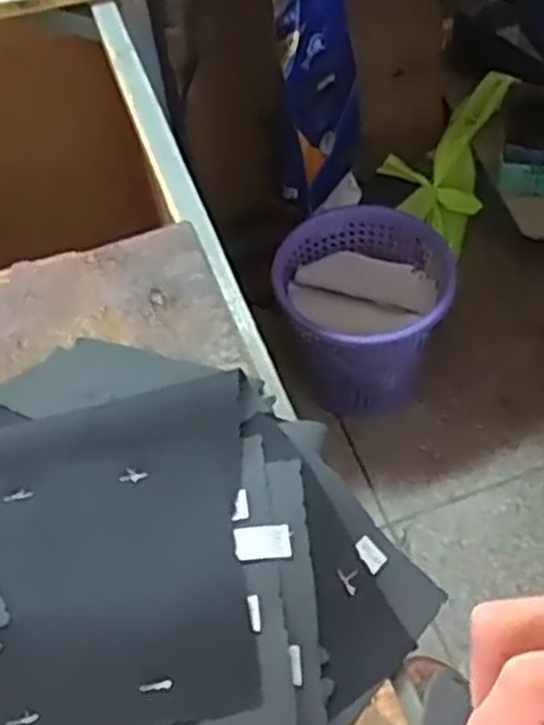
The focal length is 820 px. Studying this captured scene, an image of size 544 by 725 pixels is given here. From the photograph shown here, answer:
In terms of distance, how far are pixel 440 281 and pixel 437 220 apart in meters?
0.288

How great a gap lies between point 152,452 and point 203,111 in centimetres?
122.7

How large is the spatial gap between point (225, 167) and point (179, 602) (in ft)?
4.380

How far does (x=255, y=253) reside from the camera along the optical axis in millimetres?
1530

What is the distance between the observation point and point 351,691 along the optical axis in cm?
45.4

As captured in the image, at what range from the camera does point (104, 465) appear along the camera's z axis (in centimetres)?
51.3

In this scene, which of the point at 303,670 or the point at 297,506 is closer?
the point at 303,670

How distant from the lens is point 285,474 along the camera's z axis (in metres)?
0.507

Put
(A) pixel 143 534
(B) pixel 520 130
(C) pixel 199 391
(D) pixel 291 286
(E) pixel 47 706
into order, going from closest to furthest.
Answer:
1. (E) pixel 47 706
2. (A) pixel 143 534
3. (C) pixel 199 391
4. (D) pixel 291 286
5. (B) pixel 520 130

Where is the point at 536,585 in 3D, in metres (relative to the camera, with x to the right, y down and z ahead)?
(0.428, 0.361, 1.313)

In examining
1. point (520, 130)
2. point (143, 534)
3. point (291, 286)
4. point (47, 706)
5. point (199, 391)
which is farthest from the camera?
point (520, 130)

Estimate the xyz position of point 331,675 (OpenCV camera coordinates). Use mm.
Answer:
(33, 173, 455)

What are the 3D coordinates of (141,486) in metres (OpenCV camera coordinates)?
(-0.079, 0.075, 0.505)

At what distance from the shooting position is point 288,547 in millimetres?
476

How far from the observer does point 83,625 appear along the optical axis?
446 mm

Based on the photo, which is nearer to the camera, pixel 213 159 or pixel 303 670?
pixel 303 670

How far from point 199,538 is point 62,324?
0.234 meters

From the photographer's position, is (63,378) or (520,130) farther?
(520,130)

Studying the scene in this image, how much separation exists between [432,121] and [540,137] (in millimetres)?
281

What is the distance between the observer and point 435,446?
1500 millimetres

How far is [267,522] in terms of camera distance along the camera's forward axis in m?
0.487

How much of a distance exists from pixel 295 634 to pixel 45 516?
6.42 inches

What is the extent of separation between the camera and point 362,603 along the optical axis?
1.579ft
